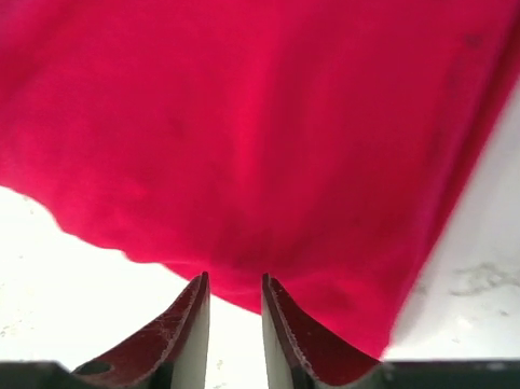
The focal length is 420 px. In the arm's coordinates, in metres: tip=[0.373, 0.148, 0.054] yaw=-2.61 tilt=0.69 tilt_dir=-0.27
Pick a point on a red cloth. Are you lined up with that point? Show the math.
Red cloth: at (245, 124)
Spot straight below the gripper: (278, 247)
Offset right in the image ≈ -0.015 m
Offset up in the image ≈ 0.051 m
Image right, in the arm's axes = (cos(yaw), sin(yaw)) = (cos(-2.61), sin(-2.61)) = (-0.862, -0.507)
Image up, in the arm's axes = (-sin(yaw), cos(yaw)) = (0.507, -0.862)
Move = offset right × image right + offset up × image up = -0.015 × (-0.862, -0.507) + 0.051 × (0.507, -0.862) = (0.039, -0.036) m
Target = tip + move = (0.373, 0.148) + (0.039, -0.036) = (0.412, 0.112) m
Length of the move = √(0.039² + (-0.036)²) = 0.053 m
Lined up (within 0.02 m)? 0.053 ≥ 0.02, so no
